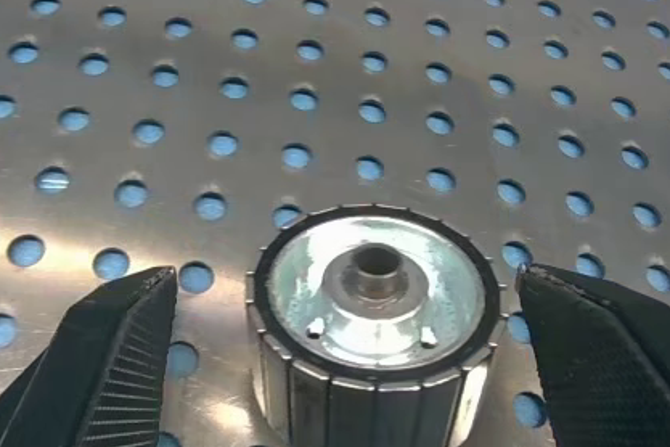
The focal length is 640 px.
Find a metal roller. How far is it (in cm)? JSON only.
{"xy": [371, 301], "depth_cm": 9.8}
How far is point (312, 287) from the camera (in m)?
0.100
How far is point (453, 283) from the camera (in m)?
0.099
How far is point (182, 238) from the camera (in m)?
0.126
